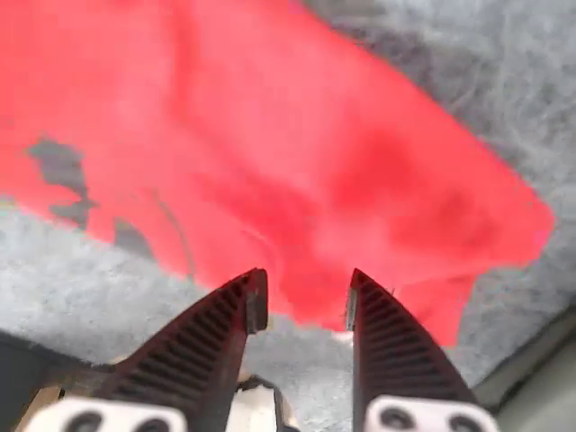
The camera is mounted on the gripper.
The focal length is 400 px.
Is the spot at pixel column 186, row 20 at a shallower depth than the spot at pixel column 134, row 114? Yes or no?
yes
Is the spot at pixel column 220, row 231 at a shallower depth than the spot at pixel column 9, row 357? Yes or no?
yes
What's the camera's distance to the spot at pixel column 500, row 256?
163 millimetres
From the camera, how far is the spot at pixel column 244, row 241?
180 millimetres
